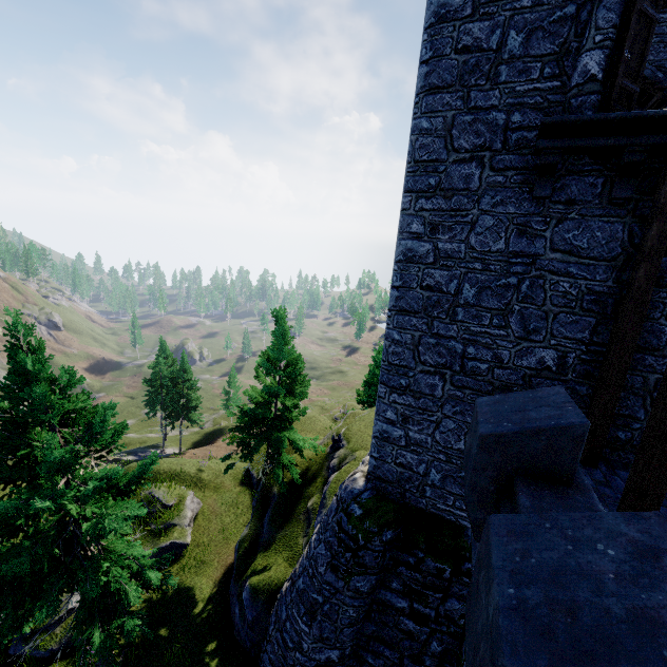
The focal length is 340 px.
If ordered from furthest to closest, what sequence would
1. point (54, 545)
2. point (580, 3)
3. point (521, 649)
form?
point (54, 545) → point (580, 3) → point (521, 649)

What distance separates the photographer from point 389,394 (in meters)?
9.21

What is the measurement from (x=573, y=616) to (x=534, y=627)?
0.26 m

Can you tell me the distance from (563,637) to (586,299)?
21.8ft

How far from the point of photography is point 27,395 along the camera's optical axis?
8235mm

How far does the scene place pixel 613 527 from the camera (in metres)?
2.75

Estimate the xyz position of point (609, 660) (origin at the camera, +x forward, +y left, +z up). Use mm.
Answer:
(1936, -1580, -1871)

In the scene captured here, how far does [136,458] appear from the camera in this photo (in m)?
39.6

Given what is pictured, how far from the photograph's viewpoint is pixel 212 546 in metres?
17.4

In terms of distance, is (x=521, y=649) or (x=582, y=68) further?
(x=582, y=68)

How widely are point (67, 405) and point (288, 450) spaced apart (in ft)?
48.7

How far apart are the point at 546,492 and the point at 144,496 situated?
20.4m

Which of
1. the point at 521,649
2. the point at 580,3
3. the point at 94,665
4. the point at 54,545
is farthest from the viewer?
the point at 94,665

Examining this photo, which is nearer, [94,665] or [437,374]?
[437,374]

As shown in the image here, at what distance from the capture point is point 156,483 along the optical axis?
732 inches

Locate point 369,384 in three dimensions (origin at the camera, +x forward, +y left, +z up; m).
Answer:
(33.98, -3.67, -5.18)

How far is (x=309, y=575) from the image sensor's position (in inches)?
410

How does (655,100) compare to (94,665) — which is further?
(94,665)

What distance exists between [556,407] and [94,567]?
11612mm

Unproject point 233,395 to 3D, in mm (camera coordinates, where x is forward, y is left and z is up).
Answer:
(54071, 15969, -9939)

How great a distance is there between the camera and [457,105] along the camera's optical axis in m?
7.27

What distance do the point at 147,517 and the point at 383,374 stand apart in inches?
633

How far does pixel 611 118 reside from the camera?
19.3 feet
